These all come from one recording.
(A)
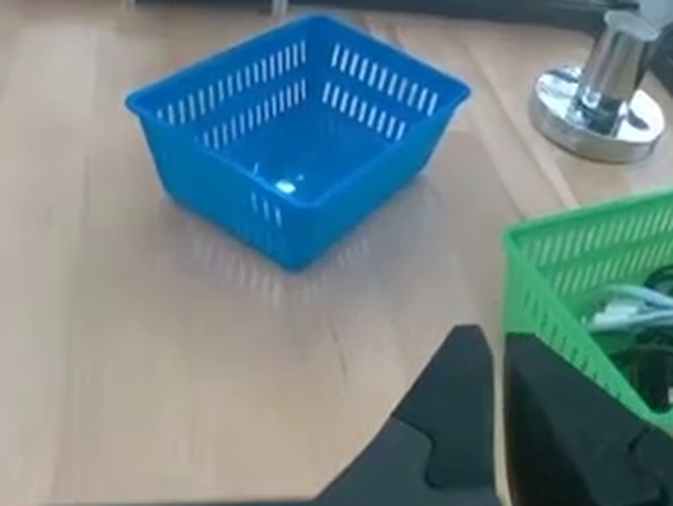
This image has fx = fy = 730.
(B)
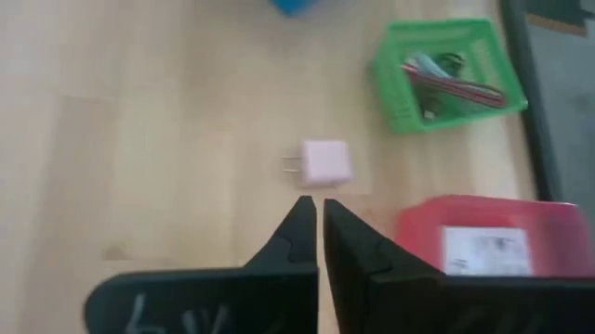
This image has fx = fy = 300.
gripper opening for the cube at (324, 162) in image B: 2 inches.
